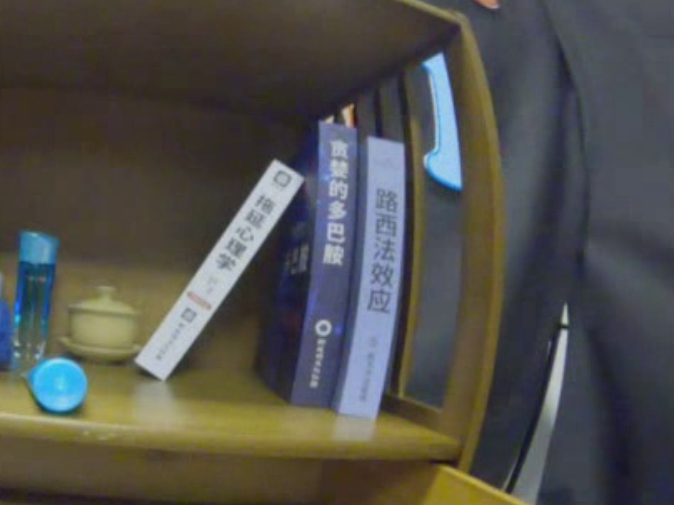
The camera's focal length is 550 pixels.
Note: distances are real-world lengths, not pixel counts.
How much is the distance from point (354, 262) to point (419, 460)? Straight line: 18.0 cm.
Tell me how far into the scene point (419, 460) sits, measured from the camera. About 37.6 cm.
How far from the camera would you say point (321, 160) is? Close to 46.6 cm.
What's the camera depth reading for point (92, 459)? The camera is 37.3 cm from point (92, 459).
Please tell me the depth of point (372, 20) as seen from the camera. Depth: 45.3 cm.
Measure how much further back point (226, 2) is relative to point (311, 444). Point (226, 2) is farther by 11.4 cm.
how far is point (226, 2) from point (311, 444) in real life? 40.0 cm
